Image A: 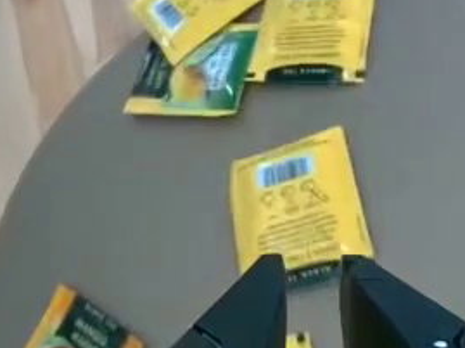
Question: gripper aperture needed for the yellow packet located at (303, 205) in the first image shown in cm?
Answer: 6.6 cm

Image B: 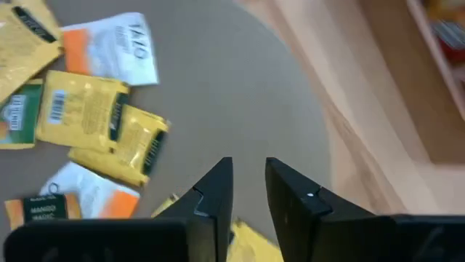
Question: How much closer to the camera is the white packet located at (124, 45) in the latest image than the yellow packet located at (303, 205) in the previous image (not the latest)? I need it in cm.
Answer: 5.7 cm

